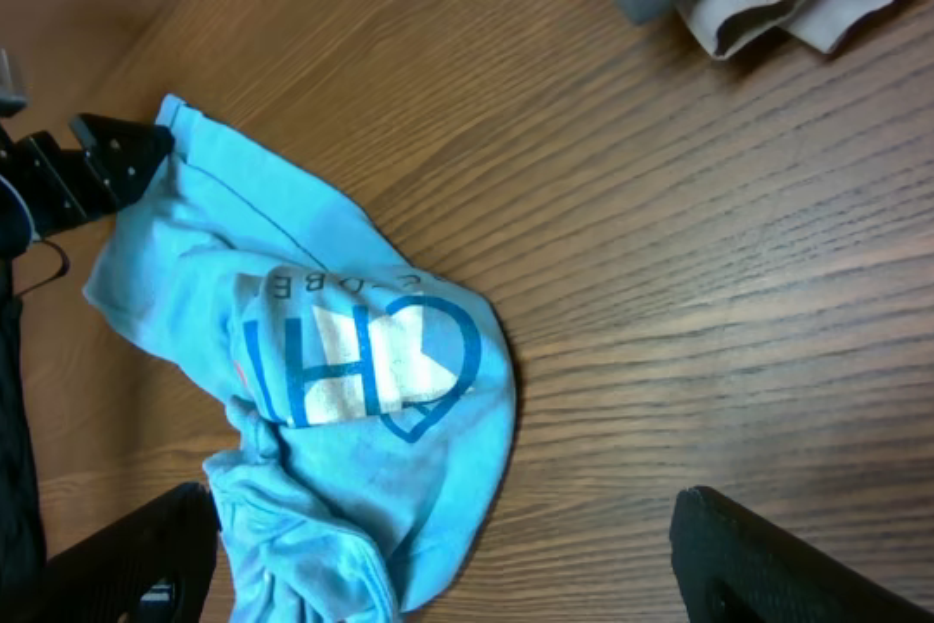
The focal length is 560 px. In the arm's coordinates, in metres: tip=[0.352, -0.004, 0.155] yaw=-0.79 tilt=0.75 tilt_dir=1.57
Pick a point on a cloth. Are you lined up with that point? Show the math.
Cloth: pixel (253, 284)
Spot straight below the gripper: (664, 418)
Error right in the picture ≈ -0.183 m
Error up in the picture ≈ 0.059 m
Picture right, in the arm's axes = (cos(yaw), sin(yaw)) = (cos(-0.79), sin(-0.79)) = (0.704, -0.710)
Picture up, in the arm's axes = (-sin(yaw), cos(yaw)) = (0.710, 0.704)
Move = error right × picture right + error up × picture up = -0.183 × (0.704, -0.710) + 0.059 × (0.710, 0.704) = (-0.087, 0.171) m
Target = tip + move = (0.352, -0.004) + (-0.087, 0.171) = (0.265, 0.167) m
Length of the move = √((-0.087)² + 0.171²) = 0.192 m
Lined up (within 0.02 m)? 0.192 ≥ 0.02, so no
